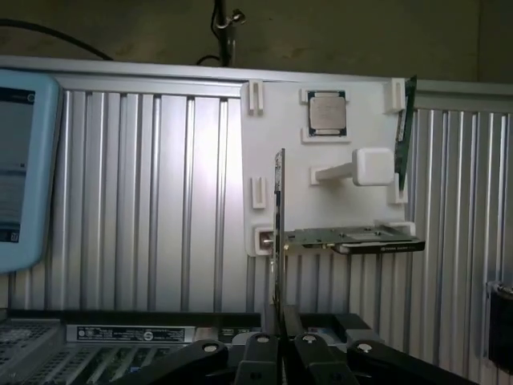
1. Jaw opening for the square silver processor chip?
about 1.7 inches
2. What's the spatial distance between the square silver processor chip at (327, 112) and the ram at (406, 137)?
about 3.7 inches
